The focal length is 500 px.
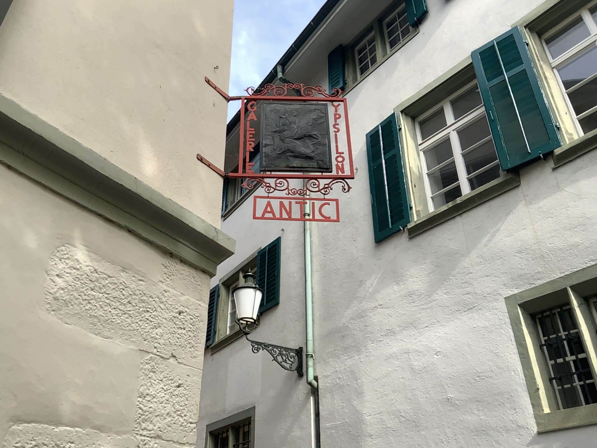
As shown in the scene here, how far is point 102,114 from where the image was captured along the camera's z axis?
2.09 meters

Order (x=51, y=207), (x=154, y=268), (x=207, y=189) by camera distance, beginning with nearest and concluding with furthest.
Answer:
1. (x=51, y=207)
2. (x=154, y=268)
3. (x=207, y=189)

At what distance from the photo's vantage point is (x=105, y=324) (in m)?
1.77

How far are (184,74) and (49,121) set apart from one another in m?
0.99

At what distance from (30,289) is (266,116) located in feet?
5.55

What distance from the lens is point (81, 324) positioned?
170 centimetres

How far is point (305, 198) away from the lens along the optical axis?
261 cm

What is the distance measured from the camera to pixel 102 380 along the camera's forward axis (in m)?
1.69

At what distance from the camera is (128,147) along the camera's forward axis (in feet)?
7.03

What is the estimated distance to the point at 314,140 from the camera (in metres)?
2.79

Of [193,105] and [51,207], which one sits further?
[193,105]

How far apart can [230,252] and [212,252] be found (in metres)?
0.10

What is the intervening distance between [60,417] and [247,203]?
4.42 feet

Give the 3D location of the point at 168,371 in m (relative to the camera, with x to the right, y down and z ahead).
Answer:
(-0.49, 0.57, 1.95)

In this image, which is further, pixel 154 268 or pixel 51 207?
pixel 154 268

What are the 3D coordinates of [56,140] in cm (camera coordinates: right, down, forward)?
(-83, -30, 175)

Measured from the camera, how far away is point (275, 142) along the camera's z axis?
2775 mm

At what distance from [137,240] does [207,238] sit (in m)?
0.37

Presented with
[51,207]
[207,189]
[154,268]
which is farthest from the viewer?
[207,189]

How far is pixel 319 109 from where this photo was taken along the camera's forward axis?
9.65 feet

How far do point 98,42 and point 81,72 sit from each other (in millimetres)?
222

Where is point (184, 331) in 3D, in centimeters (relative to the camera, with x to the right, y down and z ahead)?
(-46, 45, 209)
